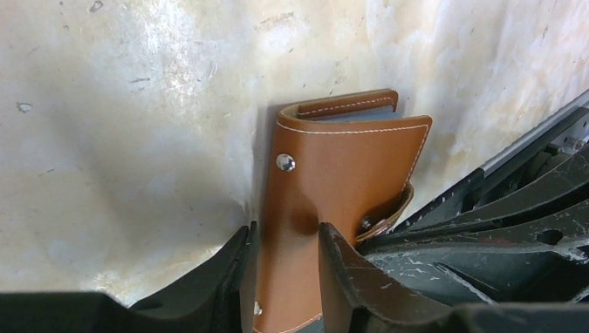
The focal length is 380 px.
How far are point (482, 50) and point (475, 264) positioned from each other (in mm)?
117

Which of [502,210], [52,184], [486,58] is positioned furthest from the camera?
[486,58]

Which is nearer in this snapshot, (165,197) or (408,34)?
(165,197)

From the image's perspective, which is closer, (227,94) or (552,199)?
(227,94)

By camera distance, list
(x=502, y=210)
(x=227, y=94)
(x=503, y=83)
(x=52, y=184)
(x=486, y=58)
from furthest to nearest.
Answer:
(x=503, y=83), (x=486, y=58), (x=502, y=210), (x=227, y=94), (x=52, y=184)

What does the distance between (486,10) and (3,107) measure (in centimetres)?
20.8

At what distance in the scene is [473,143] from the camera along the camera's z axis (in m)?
0.253

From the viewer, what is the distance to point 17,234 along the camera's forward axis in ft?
0.316

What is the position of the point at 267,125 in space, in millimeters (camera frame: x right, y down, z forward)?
(-10, -15, 136)

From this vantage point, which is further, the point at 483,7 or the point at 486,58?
the point at 486,58

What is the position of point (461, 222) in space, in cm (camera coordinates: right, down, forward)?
(7.9, 2.7, 17.8)

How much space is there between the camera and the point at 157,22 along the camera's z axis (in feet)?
0.321

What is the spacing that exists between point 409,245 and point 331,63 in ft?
0.299

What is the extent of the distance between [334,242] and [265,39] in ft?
0.222

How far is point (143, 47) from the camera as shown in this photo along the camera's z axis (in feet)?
0.322

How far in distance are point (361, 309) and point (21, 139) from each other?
0.087 m

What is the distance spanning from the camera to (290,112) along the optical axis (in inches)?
5.29

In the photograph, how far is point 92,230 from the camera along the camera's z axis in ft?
0.359

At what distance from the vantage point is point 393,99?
0.171m

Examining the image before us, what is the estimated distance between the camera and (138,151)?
0.109 m

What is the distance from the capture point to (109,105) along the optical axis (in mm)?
99

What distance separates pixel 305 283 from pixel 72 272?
3.66 inches

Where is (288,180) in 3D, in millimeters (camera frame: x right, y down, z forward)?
(-2, 5, 138)
